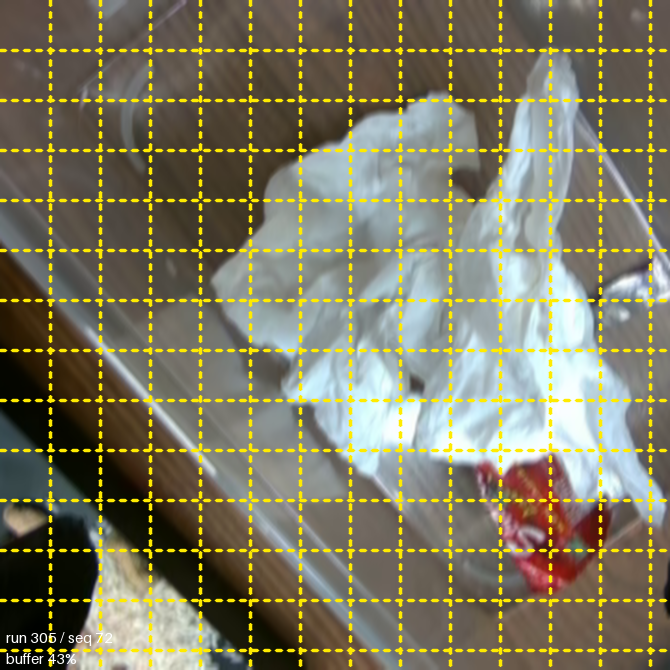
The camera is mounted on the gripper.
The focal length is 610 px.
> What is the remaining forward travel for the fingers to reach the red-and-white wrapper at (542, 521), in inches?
3.8 inches
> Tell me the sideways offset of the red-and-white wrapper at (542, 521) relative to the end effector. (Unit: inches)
Right: 2.3 inches
